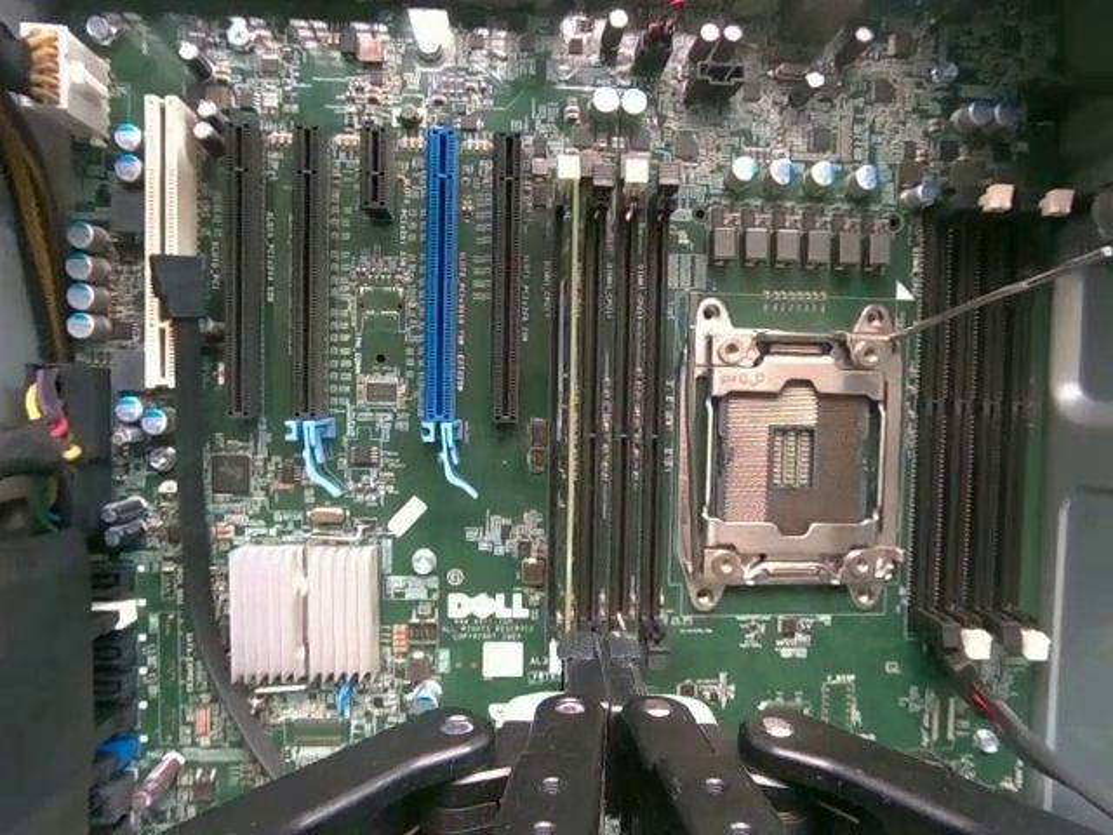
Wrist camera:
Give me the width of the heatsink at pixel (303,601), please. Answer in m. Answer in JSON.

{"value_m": 0.045}

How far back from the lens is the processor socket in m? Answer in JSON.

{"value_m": 0.227}

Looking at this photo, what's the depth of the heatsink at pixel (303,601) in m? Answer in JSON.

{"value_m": 0.212}

